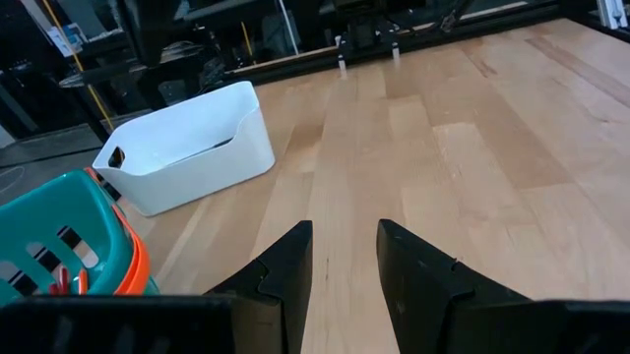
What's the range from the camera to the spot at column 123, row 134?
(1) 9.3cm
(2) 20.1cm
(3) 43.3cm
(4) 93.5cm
3
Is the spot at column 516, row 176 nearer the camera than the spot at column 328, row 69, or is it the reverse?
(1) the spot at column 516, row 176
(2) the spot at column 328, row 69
1
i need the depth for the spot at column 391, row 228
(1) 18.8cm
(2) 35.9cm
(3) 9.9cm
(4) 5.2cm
3
